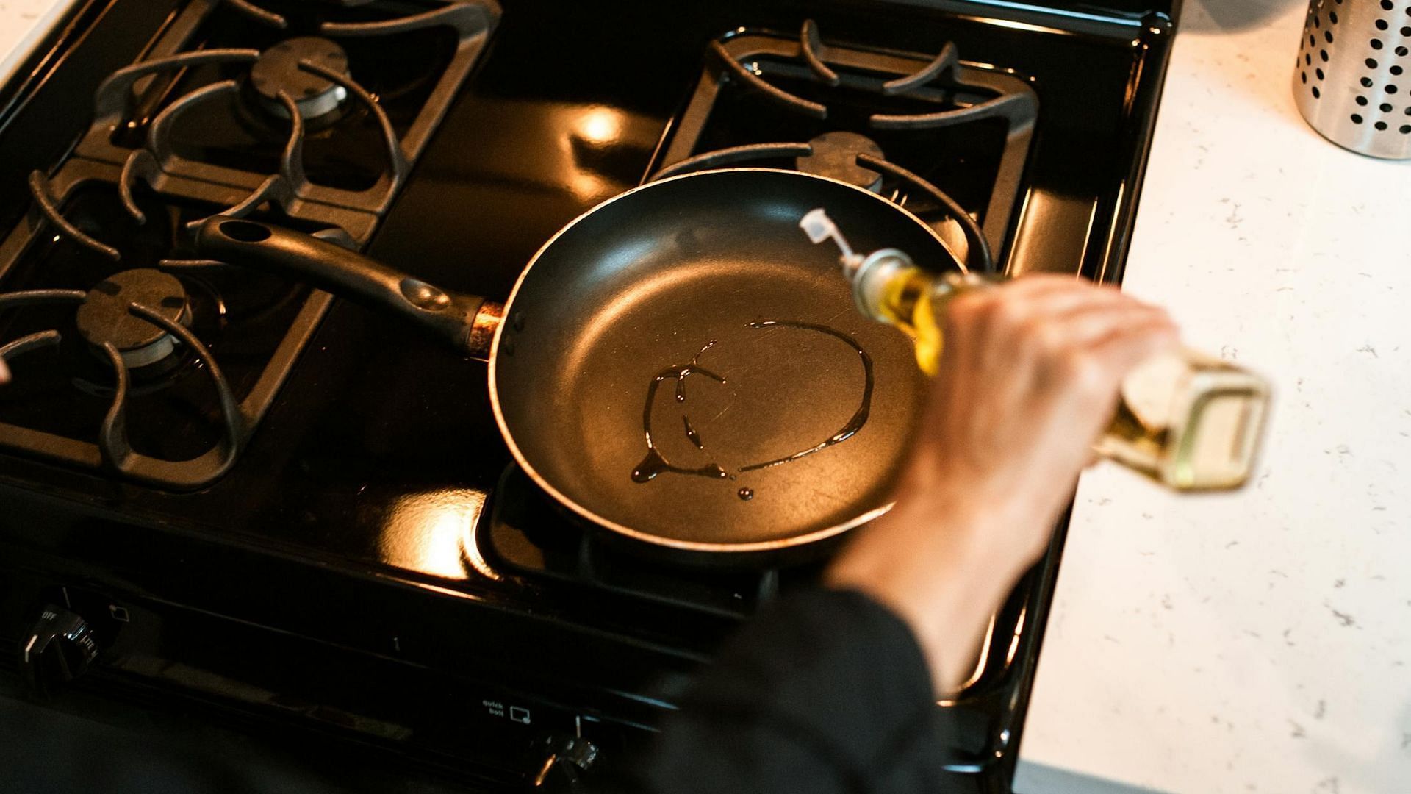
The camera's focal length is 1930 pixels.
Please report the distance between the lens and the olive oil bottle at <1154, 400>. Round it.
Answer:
Approx. 87 centimetres.
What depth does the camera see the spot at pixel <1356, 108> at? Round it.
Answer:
Approx. 118 centimetres.
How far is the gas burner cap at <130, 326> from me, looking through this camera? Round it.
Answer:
Approx. 117 centimetres.
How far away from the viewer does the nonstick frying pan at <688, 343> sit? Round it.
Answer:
Approx. 116 centimetres.
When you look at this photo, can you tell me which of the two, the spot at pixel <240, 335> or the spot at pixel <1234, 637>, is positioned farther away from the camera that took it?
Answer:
The spot at pixel <240, 335>.
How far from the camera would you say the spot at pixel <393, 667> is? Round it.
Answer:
Approx. 109 centimetres.
